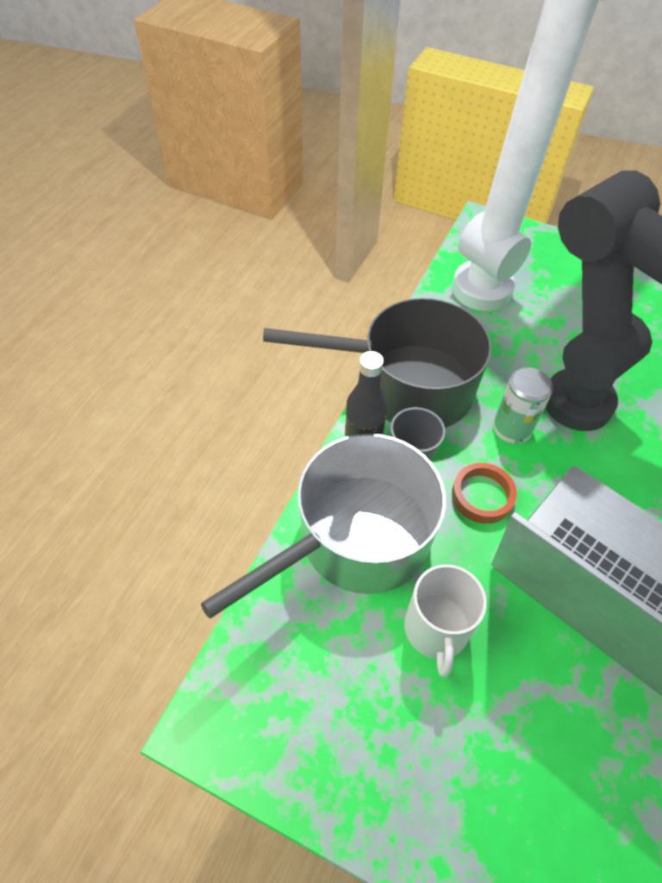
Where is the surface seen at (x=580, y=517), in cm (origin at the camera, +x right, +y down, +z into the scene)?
(37.9, 11.6, 96.4)

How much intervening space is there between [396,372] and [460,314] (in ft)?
0.490

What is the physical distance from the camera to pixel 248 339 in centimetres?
210.5

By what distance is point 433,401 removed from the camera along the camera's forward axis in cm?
99.6

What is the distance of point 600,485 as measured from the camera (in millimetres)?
996

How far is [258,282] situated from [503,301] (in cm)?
123.7

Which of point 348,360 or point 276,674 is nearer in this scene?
point 276,674

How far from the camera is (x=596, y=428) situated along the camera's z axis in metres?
1.064

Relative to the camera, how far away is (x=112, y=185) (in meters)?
2.574

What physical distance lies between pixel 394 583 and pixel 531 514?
255mm

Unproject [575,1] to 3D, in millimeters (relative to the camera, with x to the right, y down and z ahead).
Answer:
(319, -574, 829)

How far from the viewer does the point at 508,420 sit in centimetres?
101.1

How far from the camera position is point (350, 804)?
75.2cm

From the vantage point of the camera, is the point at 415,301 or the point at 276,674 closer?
the point at 276,674

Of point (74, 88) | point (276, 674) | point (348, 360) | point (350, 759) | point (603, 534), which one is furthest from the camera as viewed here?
point (74, 88)

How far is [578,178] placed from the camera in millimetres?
2662

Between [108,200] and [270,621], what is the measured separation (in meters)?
2.187

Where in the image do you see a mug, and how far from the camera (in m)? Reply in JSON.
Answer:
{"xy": [446, 610], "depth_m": 0.886}
